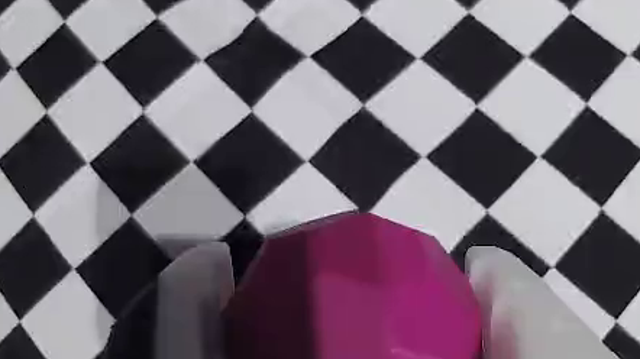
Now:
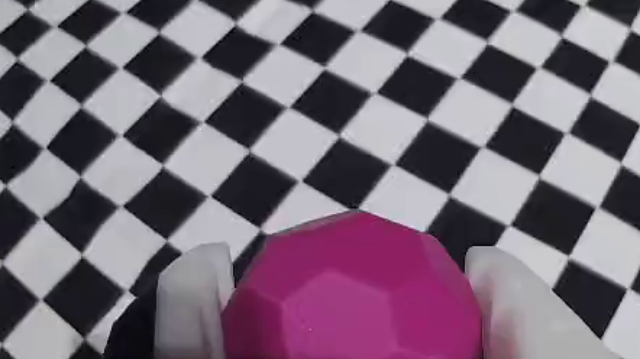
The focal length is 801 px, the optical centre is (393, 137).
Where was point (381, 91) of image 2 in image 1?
out of view
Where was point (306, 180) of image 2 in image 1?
[533, 57]
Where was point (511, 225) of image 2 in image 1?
out of view
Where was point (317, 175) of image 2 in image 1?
[546, 54]
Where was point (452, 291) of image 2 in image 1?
on the gripper
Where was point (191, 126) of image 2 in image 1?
out of view
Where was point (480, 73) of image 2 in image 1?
out of view
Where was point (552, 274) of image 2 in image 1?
out of view
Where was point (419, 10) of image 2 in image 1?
out of view
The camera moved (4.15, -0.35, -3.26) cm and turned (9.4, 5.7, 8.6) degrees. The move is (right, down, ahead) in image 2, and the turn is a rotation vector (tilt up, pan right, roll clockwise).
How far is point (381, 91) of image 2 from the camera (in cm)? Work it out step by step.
Match in image 1: out of view, so can't triangulate
Depth by eye ≈ 26.3 cm
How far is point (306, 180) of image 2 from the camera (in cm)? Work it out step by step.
Match in image 1: (533, 57)
Lens distortion: small
Without the rotation = (533, 57) rotated by (-9.4, -5.7, -8.6) degrees = (448, 175)
Disparity in x = 448 − 306 = 142 px
Pixels from centre = 448 − 393 = 55 px
Depth = (focal length × move right − pixels from centre × move ahead) ÷ disparity = (801 × 4.15 − 55 × (-3.26)) ÷ 142 = (3324.15 − (-179.3)) ÷ 142 = 3503.45 ÷ 142 = 24.7 cm
